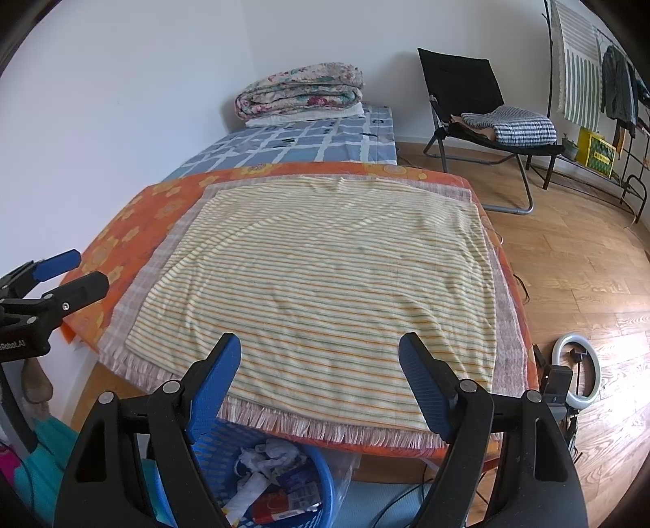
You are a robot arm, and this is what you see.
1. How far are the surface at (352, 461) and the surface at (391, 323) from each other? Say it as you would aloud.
thirty-five centimetres
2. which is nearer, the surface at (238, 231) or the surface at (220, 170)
the surface at (238, 231)
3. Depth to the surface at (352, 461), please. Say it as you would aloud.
forty centimetres
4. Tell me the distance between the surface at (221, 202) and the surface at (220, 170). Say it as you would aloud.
twenty-nine centimetres
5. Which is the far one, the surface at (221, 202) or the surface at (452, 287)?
the surface at (221, 202)
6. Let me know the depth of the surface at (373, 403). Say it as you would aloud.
twenty-three centimetres
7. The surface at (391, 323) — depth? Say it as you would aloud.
twenty-nine centimetres
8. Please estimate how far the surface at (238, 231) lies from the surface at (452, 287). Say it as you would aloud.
thirty-seven centimetres
